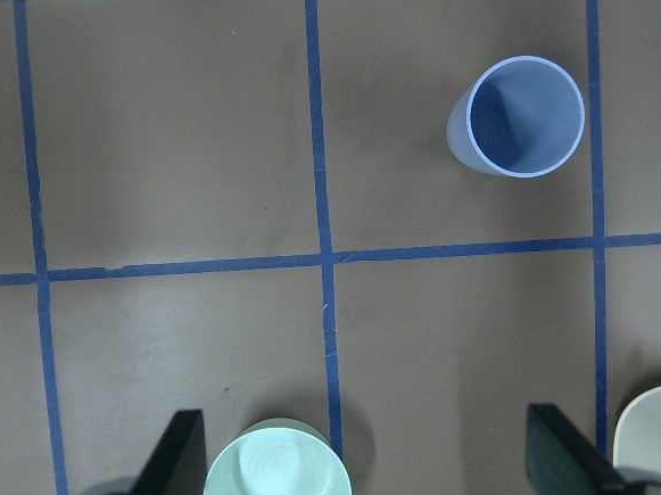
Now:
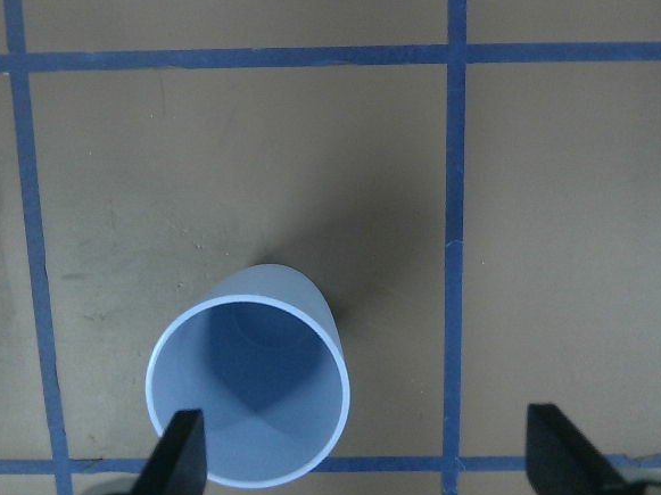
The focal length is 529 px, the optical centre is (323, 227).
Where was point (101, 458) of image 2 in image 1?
[355, 250]
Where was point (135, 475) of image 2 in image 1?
[379, 261]
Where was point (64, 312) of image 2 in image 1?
[333, 143]
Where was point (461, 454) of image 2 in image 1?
[606, 234]
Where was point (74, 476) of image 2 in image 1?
[335, 265]
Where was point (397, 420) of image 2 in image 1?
[561, 211]
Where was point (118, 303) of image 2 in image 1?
[370, 135]
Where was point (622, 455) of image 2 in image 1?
out of view
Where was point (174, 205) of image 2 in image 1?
[410, 65]
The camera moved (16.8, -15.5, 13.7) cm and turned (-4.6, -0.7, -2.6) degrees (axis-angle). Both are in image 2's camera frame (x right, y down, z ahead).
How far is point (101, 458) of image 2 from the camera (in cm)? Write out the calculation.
Match in image 1: (355, 250)
Lens distortion: small
With the camera's turn undone = (355, 250) rotated by (4.6, 0.7, 2.6) degrees = (361, 209)
Disparity in x = 361 - 101 = 260 px
Pixels from centre = 361 - 323 = 38 px
Depth = (focal length * move right - pixels from centre * move ahead) / disparity = (529 * 16.8 - 38 * 13.7) / 260 = (8887.2 - 520.6) / 260 = 8366.6 / 260 = 32.2 cm
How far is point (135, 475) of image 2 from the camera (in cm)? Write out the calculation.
Match in image 1: (379, 261)
Lens distortion: small
With the camera's turn undone = (379, 261) rotated by (4.6, 0.7, 2.6) degrees = (385, 221)
Disparity in y = 221 - 475 = -254 px
Pixels from centre = 221 - 227 = -6 px
Depth = (focal length * move down - pixels from centre * move ahead) / disparity = (529 * (-15.5) - (-6) * 13.7) / (-254) = (-8199.5 - (-82.2)) / (-254) = -8117.3 / (-254) = 32.0 cm
